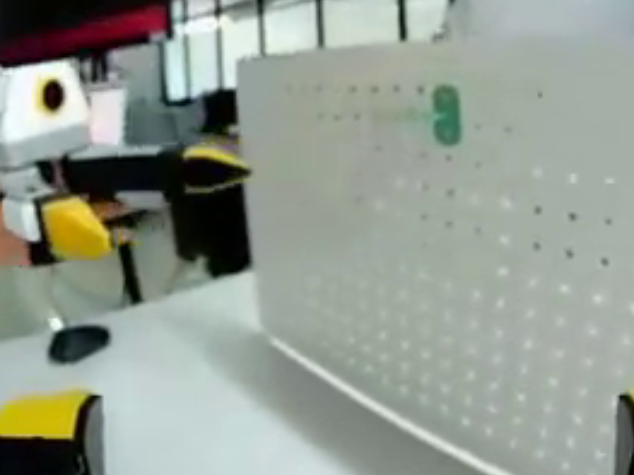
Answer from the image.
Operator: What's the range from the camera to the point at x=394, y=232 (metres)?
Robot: 0.438 m
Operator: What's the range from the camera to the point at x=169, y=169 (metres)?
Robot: 0.320 m
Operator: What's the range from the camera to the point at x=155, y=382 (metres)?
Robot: 0.595 m
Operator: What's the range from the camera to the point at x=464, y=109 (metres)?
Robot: 0.345 m
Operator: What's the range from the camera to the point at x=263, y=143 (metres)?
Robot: 0.571 m
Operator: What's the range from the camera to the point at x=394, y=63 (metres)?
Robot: 0.386 m
